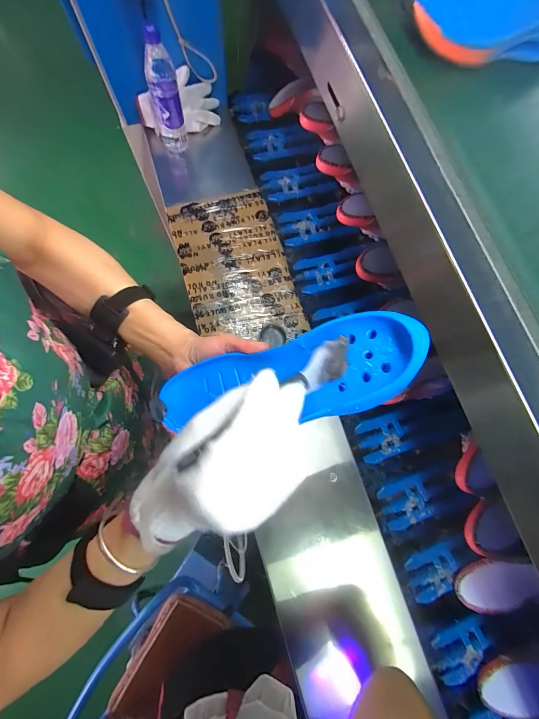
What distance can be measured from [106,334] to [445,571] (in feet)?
2.508

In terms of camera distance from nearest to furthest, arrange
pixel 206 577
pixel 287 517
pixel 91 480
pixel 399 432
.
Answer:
1. pixel 91 480
2. pixel 287 517
3. pixel 399 432
4. pixel 206 577

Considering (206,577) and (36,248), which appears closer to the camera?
(36,248)

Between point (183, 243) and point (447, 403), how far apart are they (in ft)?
2.351

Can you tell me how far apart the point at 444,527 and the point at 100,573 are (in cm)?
91.6

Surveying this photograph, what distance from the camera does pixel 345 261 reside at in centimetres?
74.0

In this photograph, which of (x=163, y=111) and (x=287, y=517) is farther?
(x=163, y=111)

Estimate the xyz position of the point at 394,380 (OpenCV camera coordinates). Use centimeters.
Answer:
(10.2, 1.7, 23.9)

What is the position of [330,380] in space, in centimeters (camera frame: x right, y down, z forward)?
(5.4, 1.8, 25.8)

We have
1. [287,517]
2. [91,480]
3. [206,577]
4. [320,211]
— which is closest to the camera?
[91,480]

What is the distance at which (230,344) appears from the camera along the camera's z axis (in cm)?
30.9

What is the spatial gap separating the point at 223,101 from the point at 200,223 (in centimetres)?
35.1

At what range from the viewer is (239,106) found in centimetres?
84.5

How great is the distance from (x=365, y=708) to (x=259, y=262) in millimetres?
788

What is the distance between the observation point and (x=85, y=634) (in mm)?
255

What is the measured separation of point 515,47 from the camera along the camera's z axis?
35.1 cm

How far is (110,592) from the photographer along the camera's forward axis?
240 mm

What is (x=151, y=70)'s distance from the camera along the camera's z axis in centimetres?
60.1

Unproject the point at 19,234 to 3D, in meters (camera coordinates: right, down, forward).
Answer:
(-0.251, -0.126, 0.294)

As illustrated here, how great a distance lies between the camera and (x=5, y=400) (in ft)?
0.557

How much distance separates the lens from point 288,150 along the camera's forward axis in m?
0.823

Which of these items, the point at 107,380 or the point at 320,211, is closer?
the point at 107,380

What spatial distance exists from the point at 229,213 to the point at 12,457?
0.690 m
